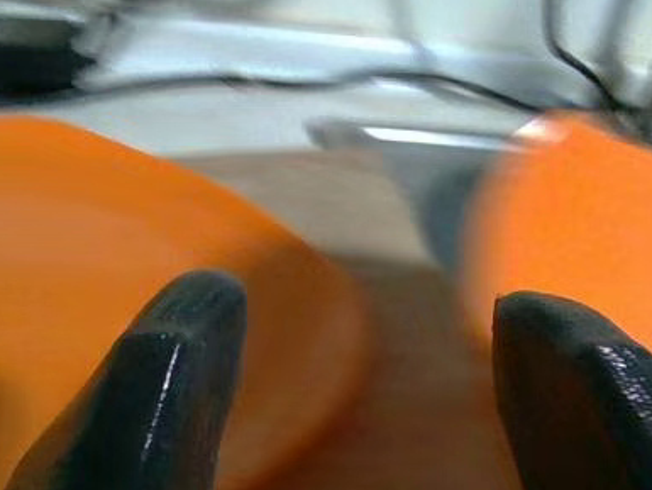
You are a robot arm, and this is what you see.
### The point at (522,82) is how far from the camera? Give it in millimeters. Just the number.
524

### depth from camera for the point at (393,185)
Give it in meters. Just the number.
0.354

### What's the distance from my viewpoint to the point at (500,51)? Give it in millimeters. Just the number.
523

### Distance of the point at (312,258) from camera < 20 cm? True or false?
false

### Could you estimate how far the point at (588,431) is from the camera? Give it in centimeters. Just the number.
7.1

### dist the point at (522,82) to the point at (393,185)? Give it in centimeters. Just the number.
22.4

